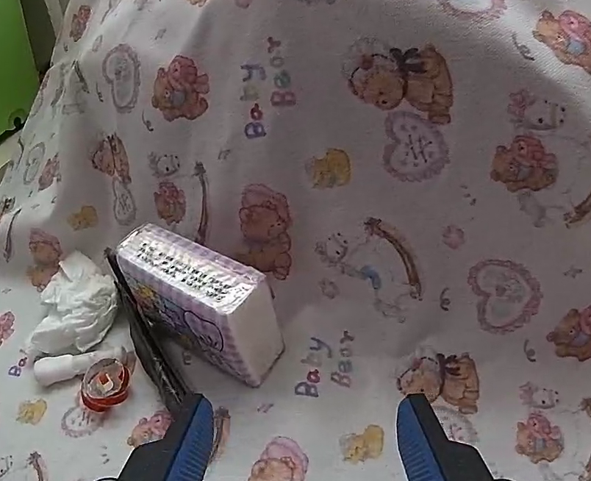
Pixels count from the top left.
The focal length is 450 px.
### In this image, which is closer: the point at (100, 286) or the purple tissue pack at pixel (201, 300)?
the purple tissue pack at pixel (201, 300)

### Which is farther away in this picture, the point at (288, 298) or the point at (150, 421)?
That would be the point at (288, 298).

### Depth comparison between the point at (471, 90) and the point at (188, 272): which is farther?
Farther: the point at (188, 272)

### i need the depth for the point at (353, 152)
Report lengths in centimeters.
Somewhere near 17.0 cm.

